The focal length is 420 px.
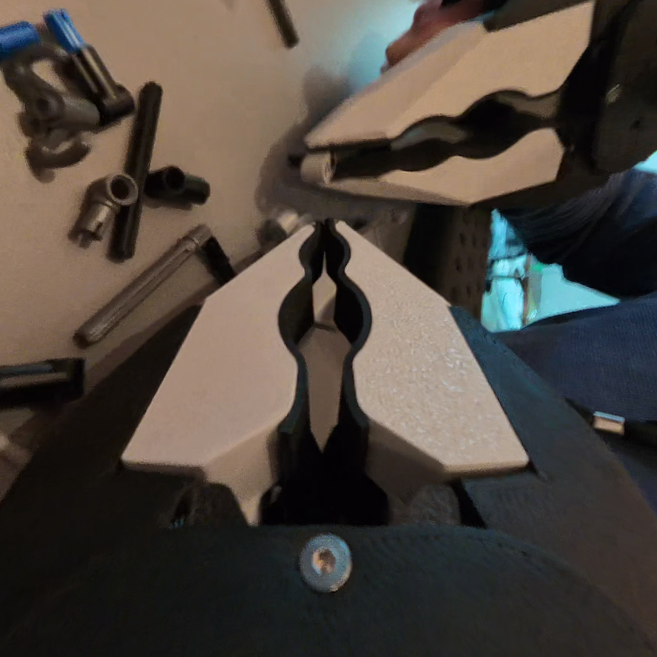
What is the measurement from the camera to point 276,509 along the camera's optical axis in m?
0.147

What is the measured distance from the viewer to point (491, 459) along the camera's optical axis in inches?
2.67

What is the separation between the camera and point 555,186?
0.169 meters

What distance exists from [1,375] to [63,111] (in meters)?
0.051

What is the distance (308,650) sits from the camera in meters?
0.048

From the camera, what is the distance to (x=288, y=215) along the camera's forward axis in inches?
5.62

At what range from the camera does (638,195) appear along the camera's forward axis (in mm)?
364

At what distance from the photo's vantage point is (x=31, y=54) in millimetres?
75

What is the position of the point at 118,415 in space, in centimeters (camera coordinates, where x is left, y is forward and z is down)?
(3.5, 7.3, 1.3)

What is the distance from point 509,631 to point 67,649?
4.5 centimetres

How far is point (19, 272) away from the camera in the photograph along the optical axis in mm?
83

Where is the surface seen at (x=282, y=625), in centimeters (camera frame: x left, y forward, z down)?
(0.5, 5.0, 3.0)

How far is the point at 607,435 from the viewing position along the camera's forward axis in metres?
0.267

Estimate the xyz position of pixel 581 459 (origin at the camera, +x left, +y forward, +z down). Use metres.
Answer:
(-0.038, 0.068, 0.019)
